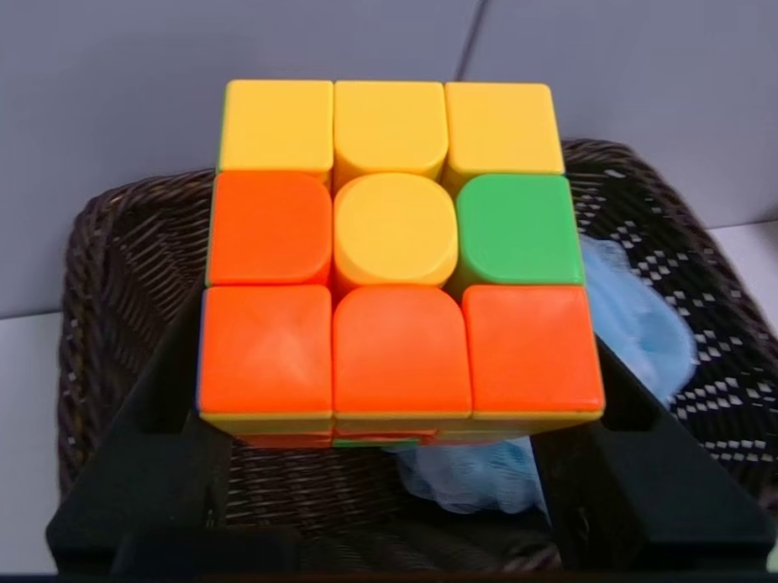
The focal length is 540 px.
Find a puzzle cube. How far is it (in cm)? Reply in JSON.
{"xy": [280, 111], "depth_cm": 9.2}
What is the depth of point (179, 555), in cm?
6.3
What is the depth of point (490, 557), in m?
0.206
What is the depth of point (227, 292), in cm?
8.2
